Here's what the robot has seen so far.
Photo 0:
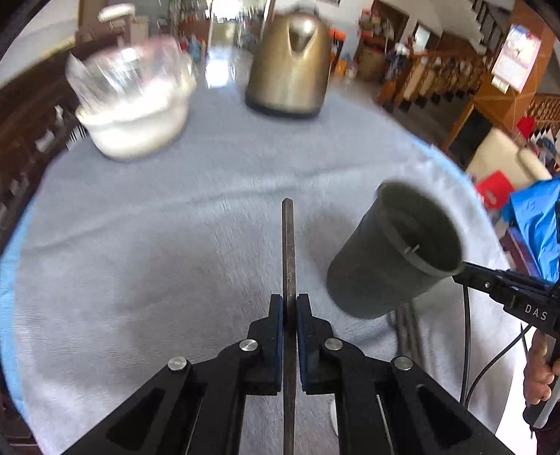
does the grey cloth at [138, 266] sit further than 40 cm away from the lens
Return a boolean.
False
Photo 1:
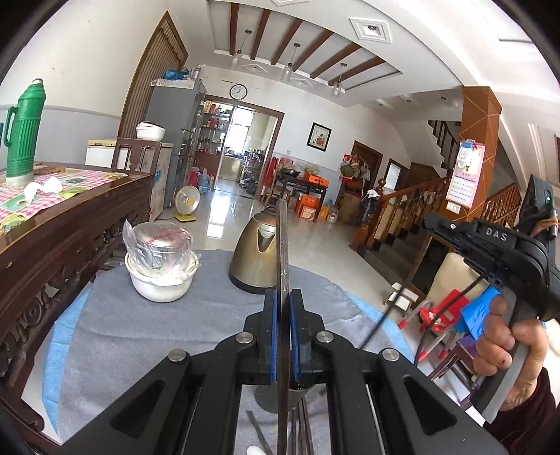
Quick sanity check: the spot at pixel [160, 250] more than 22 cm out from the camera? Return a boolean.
True
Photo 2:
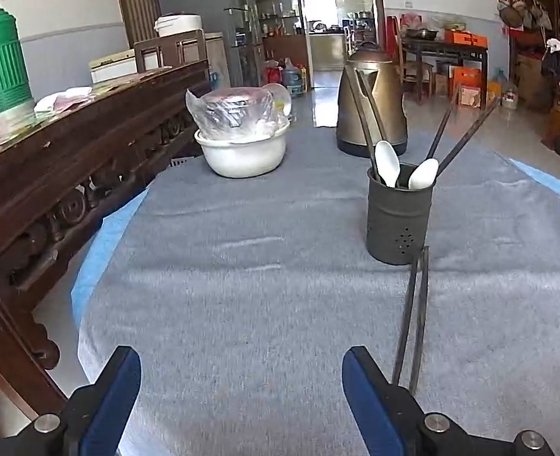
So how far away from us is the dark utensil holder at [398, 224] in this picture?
38.6 cm
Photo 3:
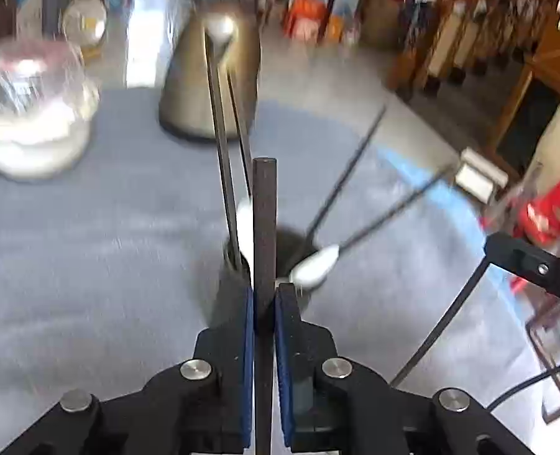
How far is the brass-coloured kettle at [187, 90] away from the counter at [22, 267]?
32.3 cm
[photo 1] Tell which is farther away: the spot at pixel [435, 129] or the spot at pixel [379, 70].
The spot at pixel [435, 129]
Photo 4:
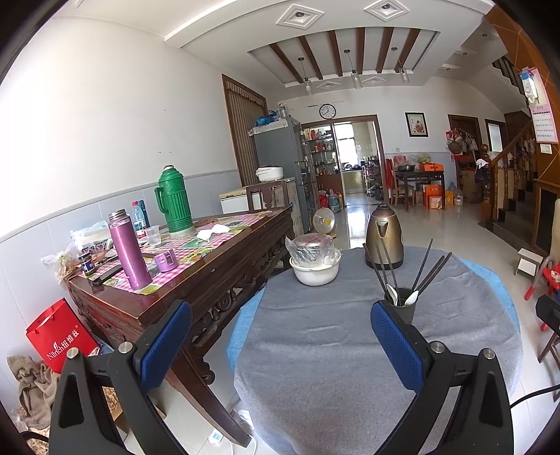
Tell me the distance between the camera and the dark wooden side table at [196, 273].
49.5 cm
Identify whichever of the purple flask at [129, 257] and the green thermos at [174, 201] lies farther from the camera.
The green thermos
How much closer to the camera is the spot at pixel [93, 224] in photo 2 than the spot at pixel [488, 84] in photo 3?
223.8 cm
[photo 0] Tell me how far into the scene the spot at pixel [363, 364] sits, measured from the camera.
6.0 cm
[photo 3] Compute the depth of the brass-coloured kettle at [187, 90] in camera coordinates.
49.6 cm
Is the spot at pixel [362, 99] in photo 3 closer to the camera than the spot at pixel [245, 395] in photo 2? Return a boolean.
False
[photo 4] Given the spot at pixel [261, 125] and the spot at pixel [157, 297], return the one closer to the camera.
The spot at pixel [157, 297]
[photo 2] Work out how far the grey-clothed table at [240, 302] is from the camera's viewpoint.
37.9 cm
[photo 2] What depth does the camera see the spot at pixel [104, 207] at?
58.0 cm
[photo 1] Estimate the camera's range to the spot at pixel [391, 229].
316.7 cm
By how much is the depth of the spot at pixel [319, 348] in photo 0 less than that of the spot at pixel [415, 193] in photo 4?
370.5 cm
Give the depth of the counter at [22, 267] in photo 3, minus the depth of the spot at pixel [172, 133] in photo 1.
-191.5 cm
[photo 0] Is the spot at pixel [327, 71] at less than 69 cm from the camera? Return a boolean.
True
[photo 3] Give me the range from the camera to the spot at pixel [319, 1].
361.2 cm
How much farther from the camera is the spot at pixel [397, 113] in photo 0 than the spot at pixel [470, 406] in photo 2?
208.2 cm
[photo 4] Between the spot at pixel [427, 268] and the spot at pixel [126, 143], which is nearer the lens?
The spot at pixel [427, 268]
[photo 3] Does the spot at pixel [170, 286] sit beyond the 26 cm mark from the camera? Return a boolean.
True
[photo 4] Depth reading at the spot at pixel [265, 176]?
249.7 cm
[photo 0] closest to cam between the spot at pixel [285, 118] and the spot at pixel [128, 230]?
The spot at pixel [128, 230]
